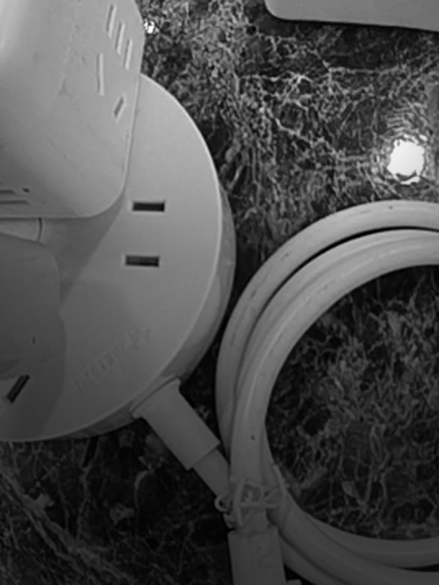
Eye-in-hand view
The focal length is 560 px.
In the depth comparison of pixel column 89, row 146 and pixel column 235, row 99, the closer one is pixel column 89, row 146.
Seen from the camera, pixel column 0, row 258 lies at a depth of 0.085 m.
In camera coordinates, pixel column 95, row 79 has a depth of 0.099 m.
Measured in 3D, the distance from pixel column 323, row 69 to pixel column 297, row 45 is 0.012 m.
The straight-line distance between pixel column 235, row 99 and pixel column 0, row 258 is 0.099 m.
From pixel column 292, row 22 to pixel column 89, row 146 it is 0.096 m.
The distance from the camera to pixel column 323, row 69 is 0.158 m.
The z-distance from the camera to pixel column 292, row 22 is 0.162 m.
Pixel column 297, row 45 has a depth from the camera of 0.160 m.
